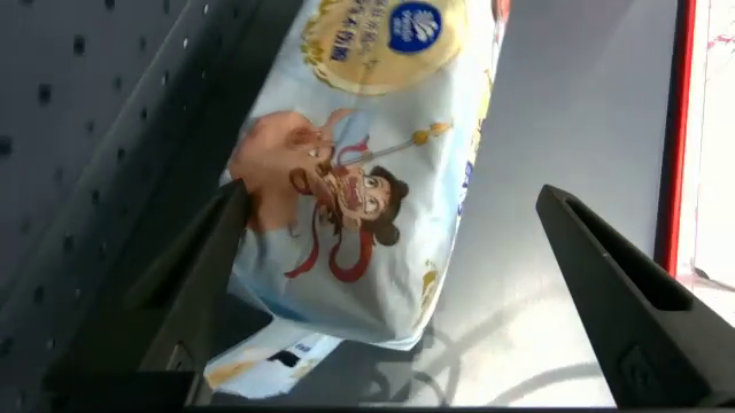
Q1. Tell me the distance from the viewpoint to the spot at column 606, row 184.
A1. 21.7cm

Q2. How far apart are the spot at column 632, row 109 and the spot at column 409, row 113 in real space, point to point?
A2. 17.8cm

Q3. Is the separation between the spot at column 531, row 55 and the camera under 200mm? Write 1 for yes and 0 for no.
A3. 0

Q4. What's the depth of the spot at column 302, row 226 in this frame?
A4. 13.2cm

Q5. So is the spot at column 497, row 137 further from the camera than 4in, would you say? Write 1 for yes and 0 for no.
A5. 1

